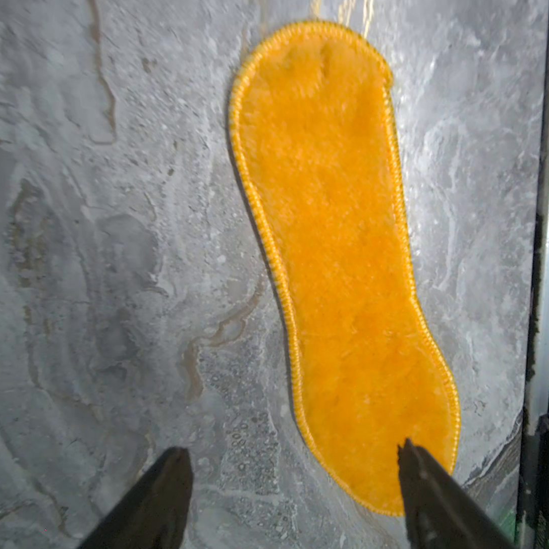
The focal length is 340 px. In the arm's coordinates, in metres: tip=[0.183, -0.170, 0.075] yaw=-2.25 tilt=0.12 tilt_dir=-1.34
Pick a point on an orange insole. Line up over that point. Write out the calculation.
Orange insole: at (313, 130)
Spot straight below the gripper: (288, 341)
Error right in the picture ≈ 0.011 m
Error up in the picture ≈ 0.082 m
Picture right, in the arm's axes = (cos(yaw), sin(yaw)) = (cos(-2.25), sin(-2.25)) = (-0.628, -0.778)
Picture up, in the arm's axes = (-sin(yaw), cos(yaw)) = (0.778, -0.628)
Move = error right × picture right + error up × picture up = 0.011 × (-0.628, -0.778) + 0.082 × (0.778, -0.628) = (0.057, -0.060) m
Target = tip + move = (0.183, -0.170) + (0.057, -0.060) = (0.240, -0.230) m
Distance to move = √(0.057² + (-0.060)²) = 0.083 m
Lined up before moving (within 0.02 m)? 0.083 ≥ 0.02, so no
